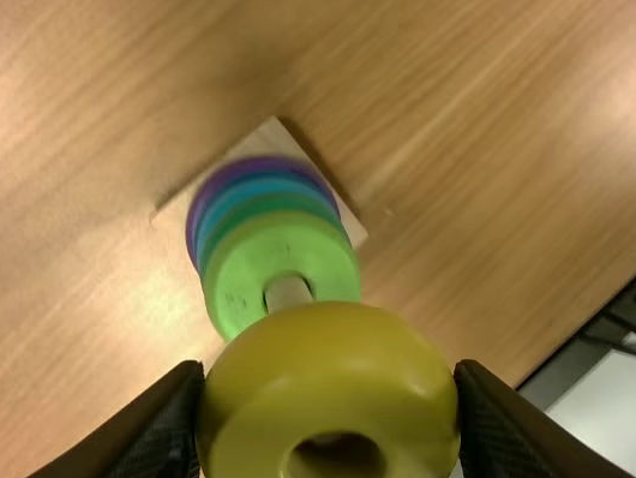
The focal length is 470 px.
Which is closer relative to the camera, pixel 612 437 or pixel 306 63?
pixel 306 63

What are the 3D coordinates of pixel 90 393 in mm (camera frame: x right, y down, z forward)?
(-132, 89, 274)

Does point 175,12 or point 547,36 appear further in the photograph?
point 547,36

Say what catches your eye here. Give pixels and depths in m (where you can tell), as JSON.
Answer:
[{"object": "yellow ring", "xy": [299, 357]}, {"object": "peg", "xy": [287, 291], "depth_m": 0.141}, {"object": "light green ring", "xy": [252, 260]}]

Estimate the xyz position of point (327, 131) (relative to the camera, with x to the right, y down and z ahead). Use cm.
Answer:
(0.5, -6.1, 26.3)

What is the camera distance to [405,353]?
78 mm

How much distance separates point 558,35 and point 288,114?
0.17 meters

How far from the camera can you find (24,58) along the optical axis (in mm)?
225

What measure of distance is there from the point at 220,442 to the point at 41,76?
225mm

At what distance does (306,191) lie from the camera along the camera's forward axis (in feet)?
0.63

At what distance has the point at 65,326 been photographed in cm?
26.2

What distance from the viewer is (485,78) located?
27.4cm

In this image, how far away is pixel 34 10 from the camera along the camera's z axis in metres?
0.22

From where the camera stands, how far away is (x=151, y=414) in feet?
0.23

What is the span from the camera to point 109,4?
0.23m

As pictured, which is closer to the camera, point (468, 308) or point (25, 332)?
point (25, 332)

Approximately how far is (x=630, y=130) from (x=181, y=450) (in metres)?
0.34

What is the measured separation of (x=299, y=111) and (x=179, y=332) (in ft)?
0.47
